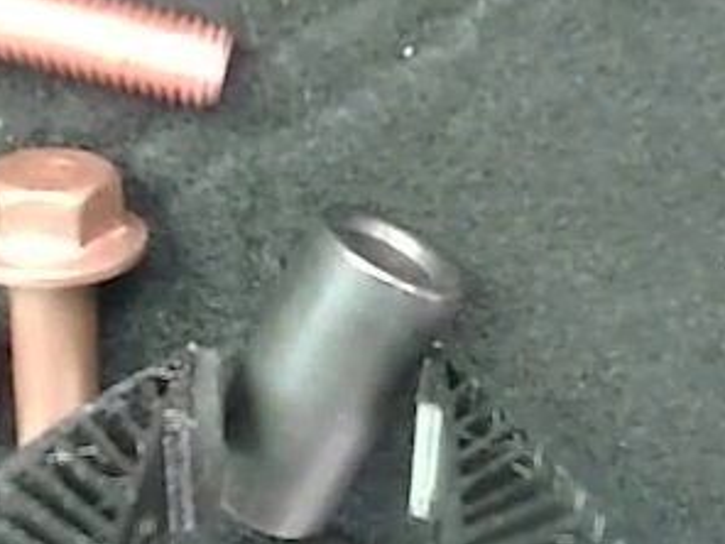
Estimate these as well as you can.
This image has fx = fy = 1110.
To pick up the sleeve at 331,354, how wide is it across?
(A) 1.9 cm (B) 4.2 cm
(A)
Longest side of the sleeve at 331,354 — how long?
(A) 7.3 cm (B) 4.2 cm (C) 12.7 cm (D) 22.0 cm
(B)
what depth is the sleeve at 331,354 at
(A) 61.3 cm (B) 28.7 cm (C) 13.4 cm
(C)
